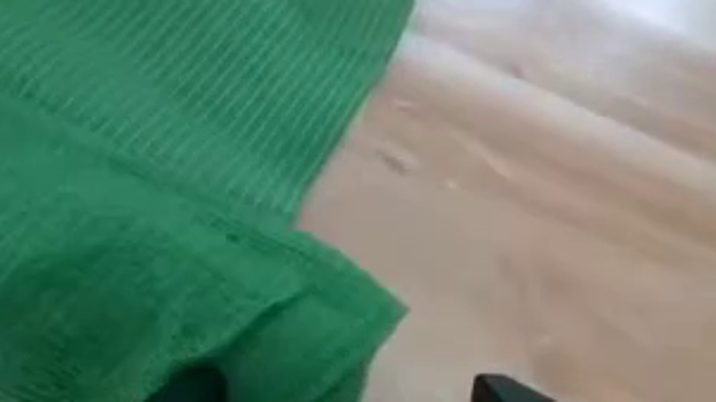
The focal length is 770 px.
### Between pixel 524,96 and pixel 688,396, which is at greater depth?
Pixel 524,96.

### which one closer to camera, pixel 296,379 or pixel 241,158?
Pixel 296,379.

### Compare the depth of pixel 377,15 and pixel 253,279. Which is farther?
Pixel 377,15.

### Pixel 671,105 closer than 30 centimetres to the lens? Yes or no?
Yes.

